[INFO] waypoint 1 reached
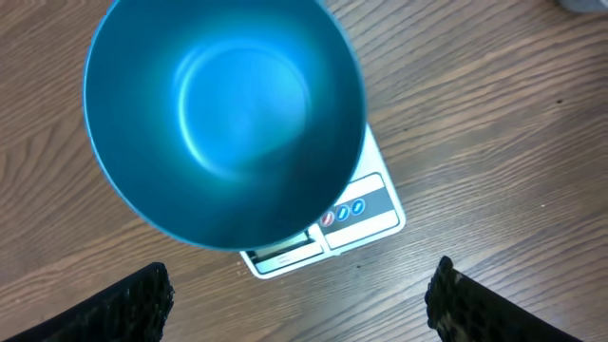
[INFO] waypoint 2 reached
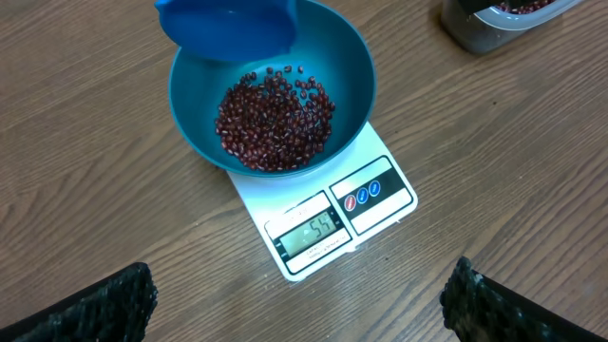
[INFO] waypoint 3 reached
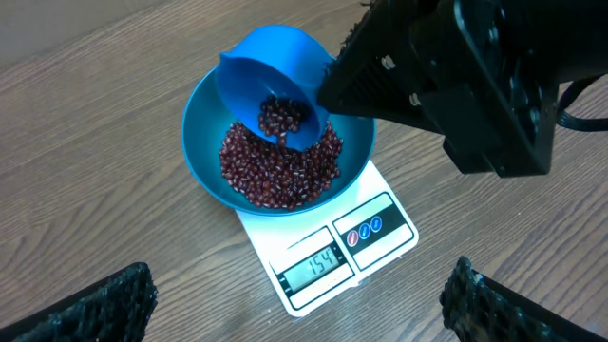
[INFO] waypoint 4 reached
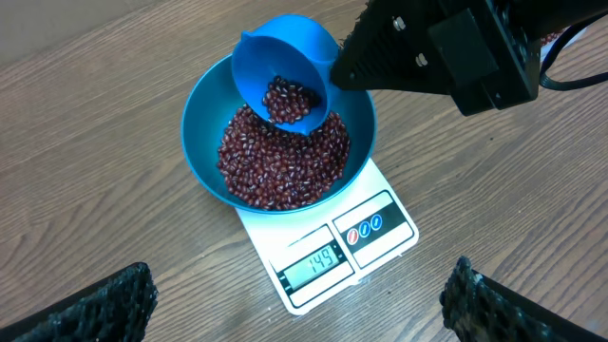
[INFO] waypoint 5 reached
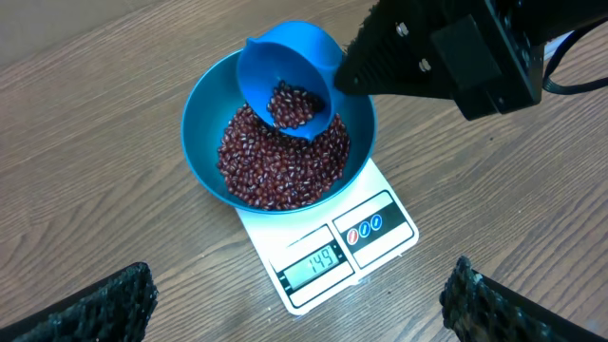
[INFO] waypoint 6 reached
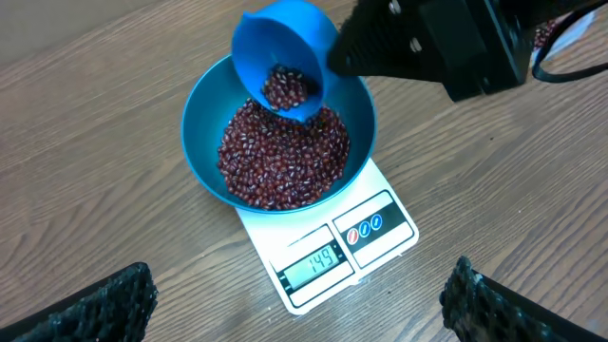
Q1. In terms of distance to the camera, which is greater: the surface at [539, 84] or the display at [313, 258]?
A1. surface at [539, 84]

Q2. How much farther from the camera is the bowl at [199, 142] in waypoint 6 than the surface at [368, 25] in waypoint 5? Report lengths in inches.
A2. 5.0

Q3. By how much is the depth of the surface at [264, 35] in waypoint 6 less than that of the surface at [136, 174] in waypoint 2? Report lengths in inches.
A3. 3.8

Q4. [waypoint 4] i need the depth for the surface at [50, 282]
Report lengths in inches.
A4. 12.4

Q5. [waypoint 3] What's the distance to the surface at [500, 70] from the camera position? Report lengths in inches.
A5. 3.2

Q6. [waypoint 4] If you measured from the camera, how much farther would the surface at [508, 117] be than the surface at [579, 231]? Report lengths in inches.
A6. 2.0

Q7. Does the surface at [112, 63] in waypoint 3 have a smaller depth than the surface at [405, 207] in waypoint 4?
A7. no

